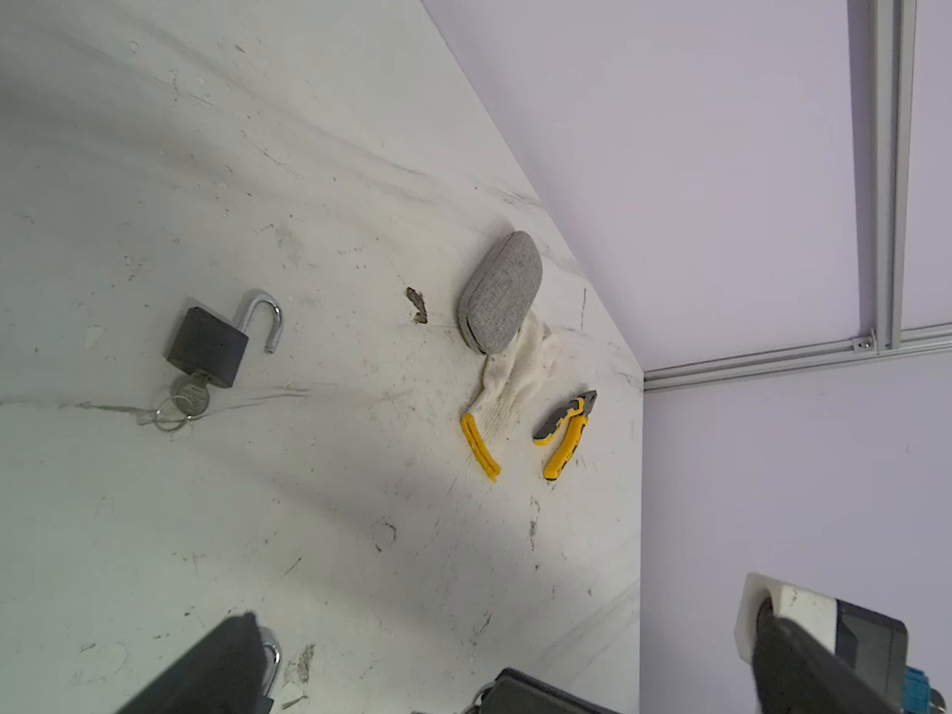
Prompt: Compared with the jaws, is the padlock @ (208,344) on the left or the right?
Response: left

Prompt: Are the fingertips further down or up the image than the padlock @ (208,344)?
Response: down

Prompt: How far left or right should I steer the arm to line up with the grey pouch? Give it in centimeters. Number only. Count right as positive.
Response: -0.9

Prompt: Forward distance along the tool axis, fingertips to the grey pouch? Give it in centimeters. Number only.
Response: 39.1

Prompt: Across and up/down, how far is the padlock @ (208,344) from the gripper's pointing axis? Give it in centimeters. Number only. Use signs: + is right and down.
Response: (-15.2, 2.6)

